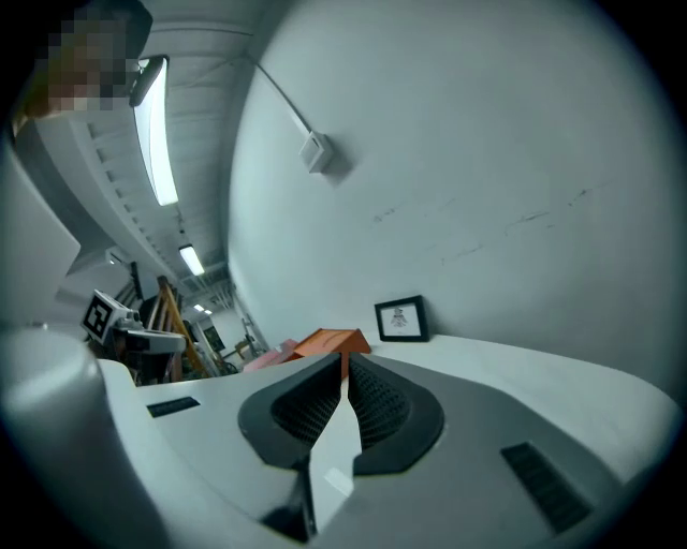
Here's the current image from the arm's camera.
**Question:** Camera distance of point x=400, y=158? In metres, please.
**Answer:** 0.285

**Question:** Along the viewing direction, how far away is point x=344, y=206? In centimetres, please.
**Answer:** 44.0

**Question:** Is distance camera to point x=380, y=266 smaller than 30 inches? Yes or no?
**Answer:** yes

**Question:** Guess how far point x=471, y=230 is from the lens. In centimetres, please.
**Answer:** 24.9

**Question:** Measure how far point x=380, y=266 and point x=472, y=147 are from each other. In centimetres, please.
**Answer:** 33.3

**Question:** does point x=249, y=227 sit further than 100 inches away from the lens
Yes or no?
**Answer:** no

